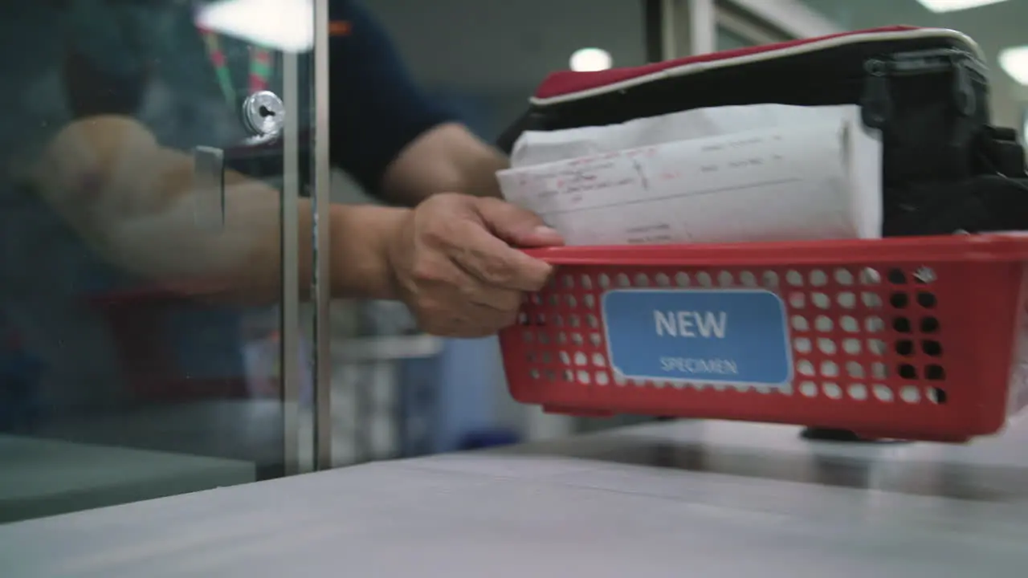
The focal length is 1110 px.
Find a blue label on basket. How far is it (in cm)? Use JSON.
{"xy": [697, 336], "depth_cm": 60.5}
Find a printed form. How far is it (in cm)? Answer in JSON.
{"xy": [704, 179], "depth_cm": 59.3}
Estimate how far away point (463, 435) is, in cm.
80.4
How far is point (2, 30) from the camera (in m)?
0.575
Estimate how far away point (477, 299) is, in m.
0.662
